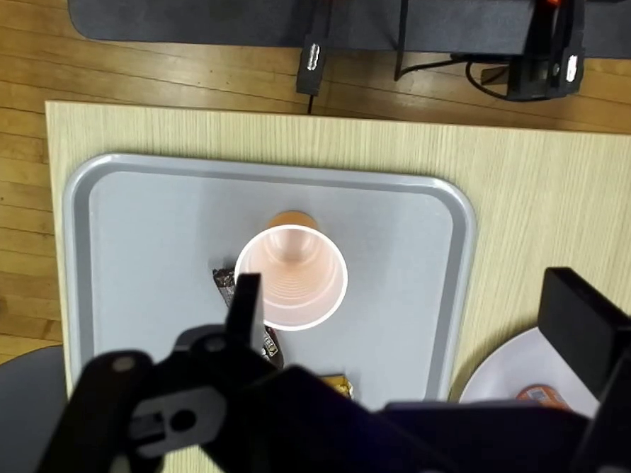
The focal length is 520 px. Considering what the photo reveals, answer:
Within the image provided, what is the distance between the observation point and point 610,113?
1237 millimetres

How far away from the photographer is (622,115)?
1239mm

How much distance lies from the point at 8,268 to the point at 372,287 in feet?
3.681

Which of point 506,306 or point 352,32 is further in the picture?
point 506,306

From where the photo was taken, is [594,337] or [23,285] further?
[23,285]

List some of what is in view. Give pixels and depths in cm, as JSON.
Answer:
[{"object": "black platform", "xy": [188, 18], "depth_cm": 47.0}, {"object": "rectangular grey plastic tray", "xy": [273, 173], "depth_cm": 50.7}]

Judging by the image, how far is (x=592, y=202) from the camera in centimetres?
54.3

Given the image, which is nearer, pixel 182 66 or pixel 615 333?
pixel 615 333

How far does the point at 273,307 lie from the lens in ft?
1.517

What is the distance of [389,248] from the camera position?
546mm

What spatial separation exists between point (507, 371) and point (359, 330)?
17.7 centimetres

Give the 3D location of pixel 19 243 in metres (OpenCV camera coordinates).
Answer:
(-0.742, 0.017, 1.281)

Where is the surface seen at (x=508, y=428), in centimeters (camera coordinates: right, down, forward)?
(3.3, 3.3, 8.9)

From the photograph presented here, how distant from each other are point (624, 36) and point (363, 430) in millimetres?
547

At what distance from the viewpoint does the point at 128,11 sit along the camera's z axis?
466mm

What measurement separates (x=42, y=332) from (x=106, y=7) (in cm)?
113.3

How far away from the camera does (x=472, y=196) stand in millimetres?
536

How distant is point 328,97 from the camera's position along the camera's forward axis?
120.7cm
